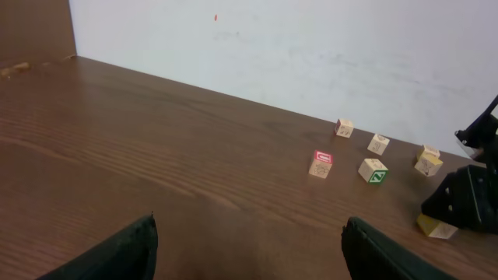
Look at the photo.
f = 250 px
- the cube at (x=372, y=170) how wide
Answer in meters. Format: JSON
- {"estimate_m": 0.047}
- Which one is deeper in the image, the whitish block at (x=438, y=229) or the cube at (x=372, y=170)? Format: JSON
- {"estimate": "cube"}
